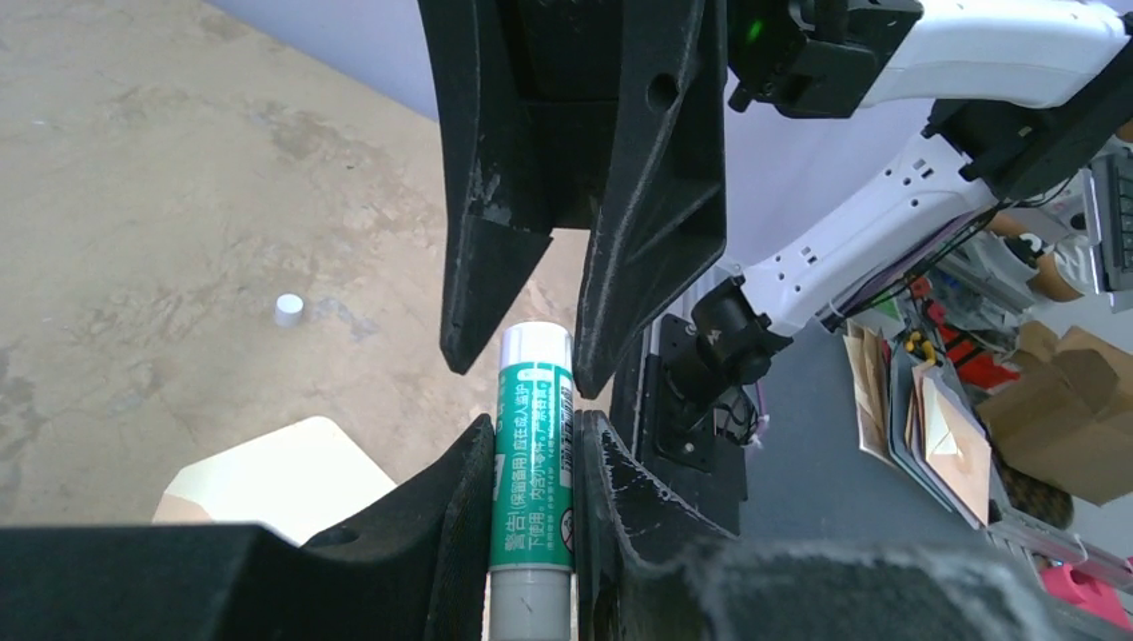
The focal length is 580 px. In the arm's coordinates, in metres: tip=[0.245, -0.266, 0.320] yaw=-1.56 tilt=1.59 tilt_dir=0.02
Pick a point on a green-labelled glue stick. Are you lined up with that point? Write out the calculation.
Green-labelled glue stick: pixel (535, 461)
Where the gripper would land, going straight down: (544, 419)
Error right in the picture ~ -0.005 m
Error up in the picture ~ -0.019 m
Picture right, in the arm's axes = (cos(yaw), sin(yaw)) = (cos(-1.56), sin(-1.56)) = (0.011, -1.000)
Picture up, in the arm's axes = (-sin(yaw), cos(yaw)) = (1.000, 0.011)
Move = error right * picture right + error up * picture up = -0.005 * (0.011, -1.000) + (-0.019) * (1.000, 0.011) = (-0.019, 0.005) m
New position = tip + move = (0.245, -0.266) + (-0.019, 0.005) = (0.226, -0.261) m
Length of the move = sqrt((-0.019)**2 + 0.005**2) = 0.01965 m
Lined up (within 0.02 m)? 0.01965 < 0.02, so yes
